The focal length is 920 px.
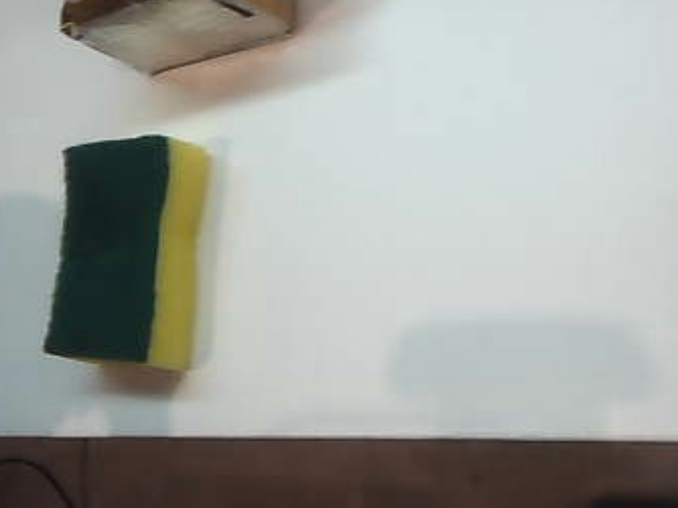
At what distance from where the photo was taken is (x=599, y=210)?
312 millimetres

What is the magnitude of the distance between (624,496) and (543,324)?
0.771 meters

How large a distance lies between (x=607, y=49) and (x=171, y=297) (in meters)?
0.212

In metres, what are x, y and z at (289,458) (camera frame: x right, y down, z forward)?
(-0.071, 0.291, 1.305)

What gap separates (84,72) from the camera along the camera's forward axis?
50.9 centimetres

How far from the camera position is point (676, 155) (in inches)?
11.72

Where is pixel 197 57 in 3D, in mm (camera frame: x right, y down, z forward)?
(-67, -93, 447)

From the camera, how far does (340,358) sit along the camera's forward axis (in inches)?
14.67

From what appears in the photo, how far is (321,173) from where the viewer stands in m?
0.393

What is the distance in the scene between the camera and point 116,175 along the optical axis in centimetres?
43.1

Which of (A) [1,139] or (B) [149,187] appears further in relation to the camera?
(A) [1,139]

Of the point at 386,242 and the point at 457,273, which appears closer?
the point at 457,273

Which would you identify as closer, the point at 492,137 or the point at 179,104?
the point at 492,137

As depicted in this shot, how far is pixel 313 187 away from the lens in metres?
0.395

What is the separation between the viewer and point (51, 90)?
0.527 metres

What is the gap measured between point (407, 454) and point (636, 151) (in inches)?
36.60

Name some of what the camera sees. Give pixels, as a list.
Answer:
- dark cable (63,494)

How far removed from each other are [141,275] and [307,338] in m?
0.083
